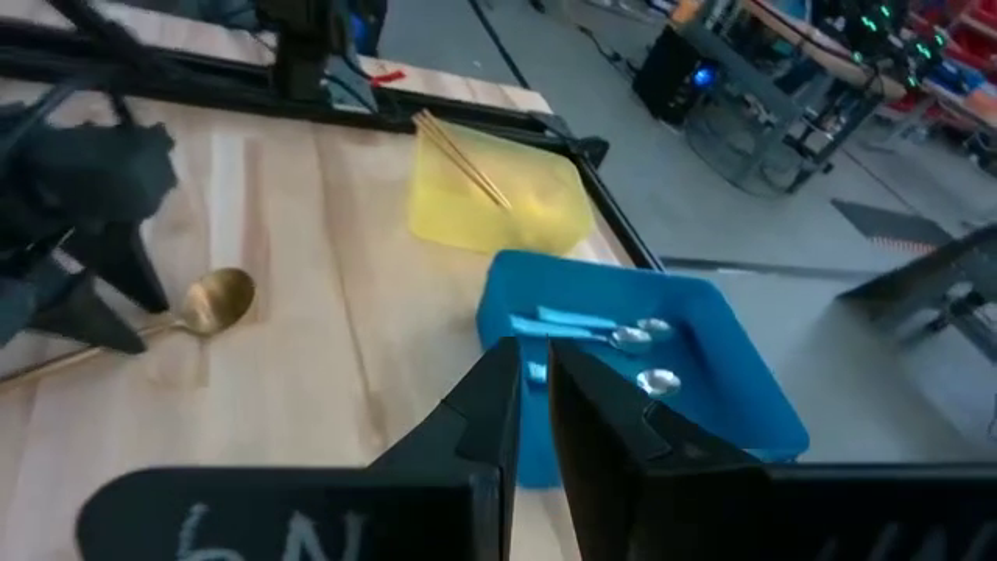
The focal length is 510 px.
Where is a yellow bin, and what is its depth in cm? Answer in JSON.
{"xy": [455, 217], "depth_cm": 48.5}
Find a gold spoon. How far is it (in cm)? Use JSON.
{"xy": [223, 290], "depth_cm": 37.5}
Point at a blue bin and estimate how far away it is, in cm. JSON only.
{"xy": [732, 399], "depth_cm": 48.3}
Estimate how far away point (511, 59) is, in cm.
322.7
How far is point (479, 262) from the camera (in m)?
0.51
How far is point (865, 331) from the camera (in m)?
2.46
